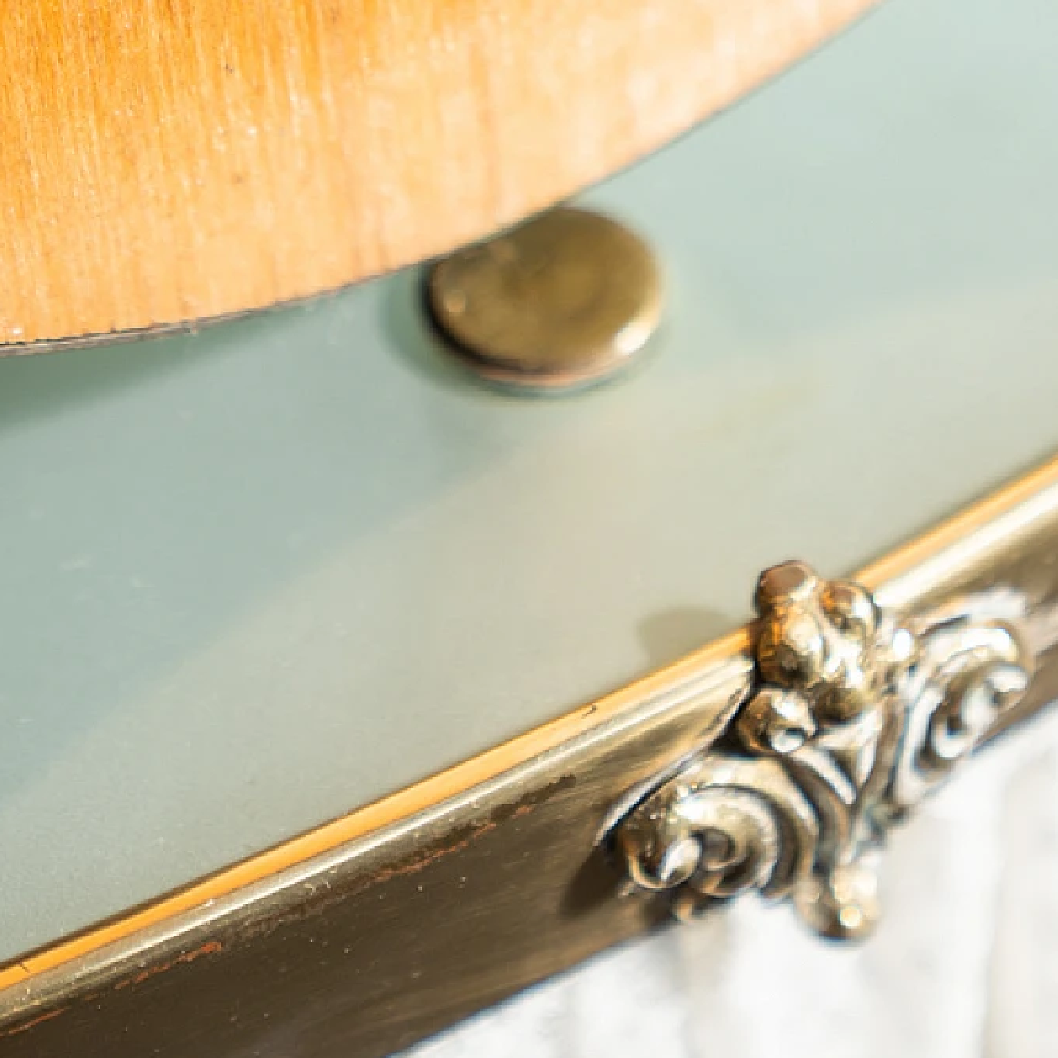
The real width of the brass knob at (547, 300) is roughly 2 cm.
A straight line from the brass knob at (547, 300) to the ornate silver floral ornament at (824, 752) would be 6 cm long.
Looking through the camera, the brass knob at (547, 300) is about 40 cm away.
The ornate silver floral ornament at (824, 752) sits 37 cm from the camera.
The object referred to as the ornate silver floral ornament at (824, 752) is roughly 4 cm long.
